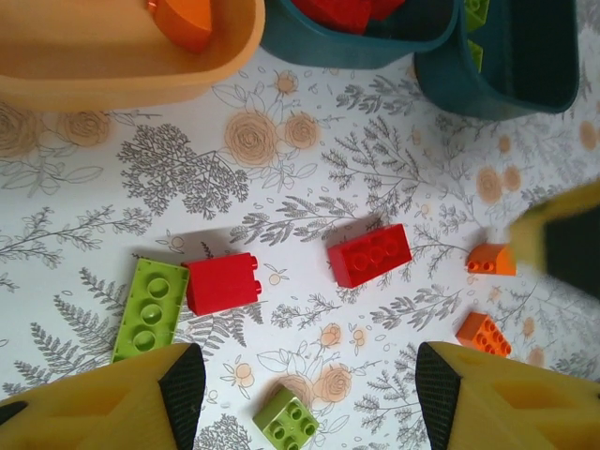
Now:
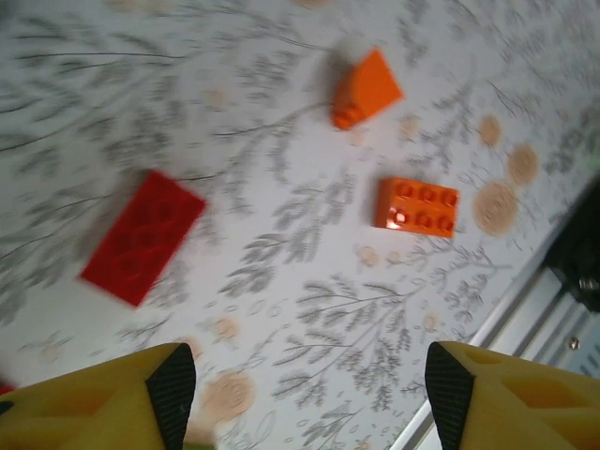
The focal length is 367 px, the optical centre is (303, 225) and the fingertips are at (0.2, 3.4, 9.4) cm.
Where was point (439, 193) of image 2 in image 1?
[502, 341]
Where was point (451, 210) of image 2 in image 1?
[503, 356]
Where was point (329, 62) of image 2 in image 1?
[478, 232]
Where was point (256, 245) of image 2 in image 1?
[401, 300]
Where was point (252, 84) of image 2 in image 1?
[444, 218]
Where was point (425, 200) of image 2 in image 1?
[494, 339]
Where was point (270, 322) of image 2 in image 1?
[381, 352]
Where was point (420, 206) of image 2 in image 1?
[491, 341]
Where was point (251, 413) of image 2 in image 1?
[337, 407]
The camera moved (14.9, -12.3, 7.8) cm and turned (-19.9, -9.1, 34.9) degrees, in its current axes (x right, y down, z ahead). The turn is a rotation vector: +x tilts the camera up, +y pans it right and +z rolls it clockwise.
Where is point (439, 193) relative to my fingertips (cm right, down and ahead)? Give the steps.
Same point in image 1: (502, 341)
Lens distortion: small
With the camera's turn undone = (502, 341) rotated by (19.9, 9.1, -34.9) degrees = (581, 54)
Parallax in x = 581 − 439 = 142 px
Pixels from centre = 581 − 303 = 278 px
Depth = (focal length × move right − pixels from centre × move ahead) / parallax = (367 × 14.9 − 278 × 7.8) / 142 = (5468.3 − 2168.4) / 142 = 3299.9 / 142 = 23.2 cm
Right of the camera = (x − centre x) × depth / focal length = (439 − 303) × 23.2 / 367 = 8.6 cm
Down from the camera = (y − centre y) × depth / focal length = (193 − 225) × 23.2 / 367 = -2.0 cm
From the fingertips = (right, down, depth) − fingertips = (8.6, -2.0, 23.2) − (0.2, 3.4, 9.4) = (8.4, -5.4, 13.8) cm
Would the fingertips close on that exact spot? no
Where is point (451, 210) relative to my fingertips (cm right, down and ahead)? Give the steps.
Same point in image 1: (503, 356)
Lens distortion: small
With the camera's turn undone = (503, 356) rotated by (19.9, 9.1, -34.9) degrees = (588, 68)
Parallax in y = 68 − 210 = -142 px
Pixels from centre = 68 − 225 = -157 px
Depth = (focal length × move down − pixels from centre × move ahead) / parallax = (367 × (-12.3) − (-157) × 7.8) / (-142) = (-4514.1 − (-1224.6)) / (-142) = -3289.5 / (-142) = 23.2 cm
Right of the camera = (x − centre x) × depth / focal length = (451 − 303) × 23.2 / 367 = 9.4 cm
Down from the camera = (y − centre y) × depth / focal length = (210 − 225) × 23.2 / 367 = -0.9 cm
From the fingertips = (right, down, depth) − fingertips = (9.4, -0.9, 23.2) − (0.2, 3.4, 9.4) = (9.2, -4.3, 13.8) cm
Would the fingertips close on that exact spot? no
